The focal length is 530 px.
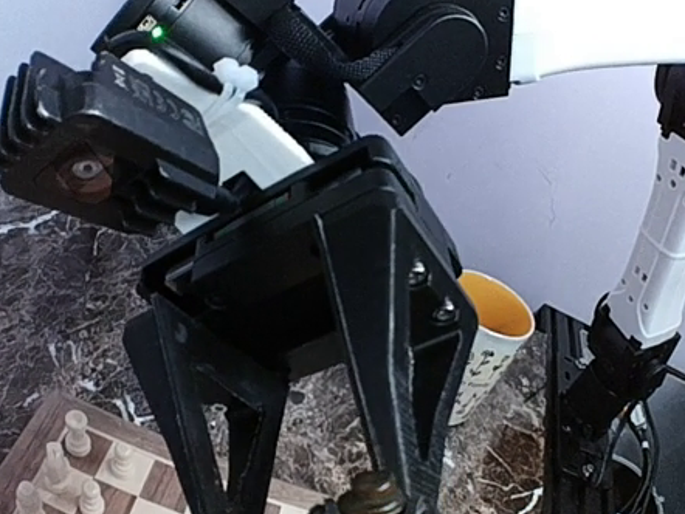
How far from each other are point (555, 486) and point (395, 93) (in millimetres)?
409

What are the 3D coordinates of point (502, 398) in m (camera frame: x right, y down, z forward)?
(0.165, 0.148, 0.522)

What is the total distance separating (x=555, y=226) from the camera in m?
0.684

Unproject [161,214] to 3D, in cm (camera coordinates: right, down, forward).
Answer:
(-4.8, -1.1, 13.6)

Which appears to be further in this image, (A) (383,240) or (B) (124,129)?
(A) (383,240)

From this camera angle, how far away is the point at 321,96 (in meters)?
0.214

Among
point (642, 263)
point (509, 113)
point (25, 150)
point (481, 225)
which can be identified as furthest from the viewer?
point (481, 225)

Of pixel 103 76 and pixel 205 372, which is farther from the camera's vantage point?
pixel 205 372

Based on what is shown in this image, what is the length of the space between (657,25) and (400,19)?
5.92 inches

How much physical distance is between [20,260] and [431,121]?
514 millimetres

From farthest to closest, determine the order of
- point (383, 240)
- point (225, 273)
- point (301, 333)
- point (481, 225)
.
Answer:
1. point (481, 225)
2. point (301, 333)
3. point (225, 273)
4. point (383, 240)

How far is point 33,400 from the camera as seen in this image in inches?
13.08

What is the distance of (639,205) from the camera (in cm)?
63.6

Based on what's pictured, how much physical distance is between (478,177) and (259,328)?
0.565 metres

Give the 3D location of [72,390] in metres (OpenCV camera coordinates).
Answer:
(-0.202, 0.100, 0.354)

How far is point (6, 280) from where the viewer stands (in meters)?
0.407

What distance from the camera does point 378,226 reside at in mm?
131

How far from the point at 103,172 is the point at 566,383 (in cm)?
57.5

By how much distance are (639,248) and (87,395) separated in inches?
18.07

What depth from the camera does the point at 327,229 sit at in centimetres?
13.7

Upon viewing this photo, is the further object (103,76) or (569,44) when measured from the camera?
(569,44)

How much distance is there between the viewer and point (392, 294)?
0.409 feet

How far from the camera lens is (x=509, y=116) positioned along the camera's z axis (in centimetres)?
64.3
